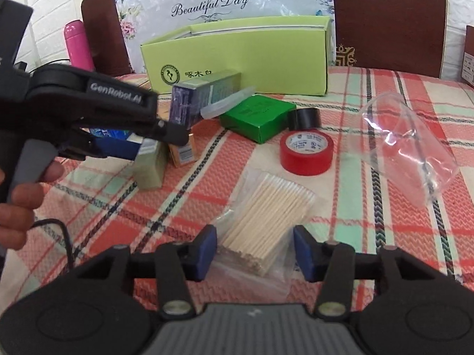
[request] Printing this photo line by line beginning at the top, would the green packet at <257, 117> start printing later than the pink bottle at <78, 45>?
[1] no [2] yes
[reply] 2
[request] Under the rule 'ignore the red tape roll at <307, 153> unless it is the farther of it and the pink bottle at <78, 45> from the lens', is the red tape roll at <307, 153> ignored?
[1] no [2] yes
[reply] 2
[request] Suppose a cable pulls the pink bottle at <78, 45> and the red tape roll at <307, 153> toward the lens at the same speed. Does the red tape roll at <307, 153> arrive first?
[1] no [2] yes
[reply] 2
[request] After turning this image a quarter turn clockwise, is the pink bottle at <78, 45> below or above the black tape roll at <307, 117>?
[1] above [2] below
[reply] 1
